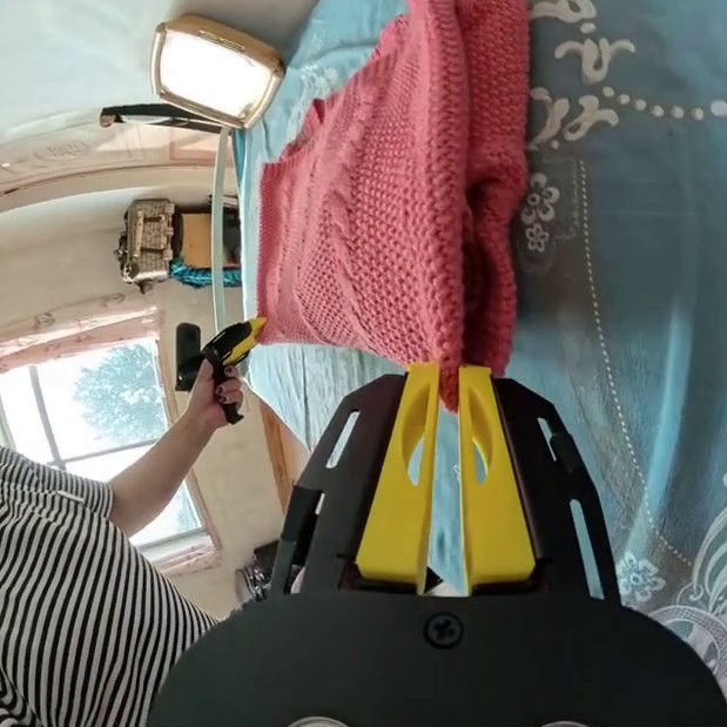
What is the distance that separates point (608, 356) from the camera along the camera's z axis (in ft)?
0.448

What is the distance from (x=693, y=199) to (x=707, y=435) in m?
0.113

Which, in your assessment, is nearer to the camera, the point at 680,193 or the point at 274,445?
the point at 680,193

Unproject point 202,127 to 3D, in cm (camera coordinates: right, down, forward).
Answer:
(-63.9, -84.1, 98.1)

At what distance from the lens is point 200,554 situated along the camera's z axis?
10.533 ft

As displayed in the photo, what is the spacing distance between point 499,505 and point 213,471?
142.85 inches

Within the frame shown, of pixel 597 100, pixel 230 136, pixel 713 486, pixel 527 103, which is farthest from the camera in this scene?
pixel 230 136

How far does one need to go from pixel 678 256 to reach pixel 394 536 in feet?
0.538

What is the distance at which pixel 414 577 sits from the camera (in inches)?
2.22

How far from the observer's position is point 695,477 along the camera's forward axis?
94mm

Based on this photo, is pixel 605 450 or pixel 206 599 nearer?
pixel 605 450

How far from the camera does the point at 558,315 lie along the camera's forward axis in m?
0.161

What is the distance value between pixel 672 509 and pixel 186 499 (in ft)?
13.195

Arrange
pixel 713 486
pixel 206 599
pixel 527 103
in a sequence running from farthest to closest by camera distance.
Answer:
1. pixel 206 599
2. pixel 527 103
3. pixel 713 486

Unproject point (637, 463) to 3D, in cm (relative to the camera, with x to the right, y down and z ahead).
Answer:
(13.9, 5.3, 12.4)

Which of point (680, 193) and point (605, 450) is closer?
point (680, 193)

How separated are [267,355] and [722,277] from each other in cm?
81.0

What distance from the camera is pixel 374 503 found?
0.072 metres

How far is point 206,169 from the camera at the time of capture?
1.674 metres

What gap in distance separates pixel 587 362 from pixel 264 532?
4112mm

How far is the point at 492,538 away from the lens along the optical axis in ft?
0.194

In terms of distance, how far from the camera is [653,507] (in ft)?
0.375

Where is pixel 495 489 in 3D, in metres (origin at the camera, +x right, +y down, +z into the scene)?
(0.030, 0.030, 0.069)
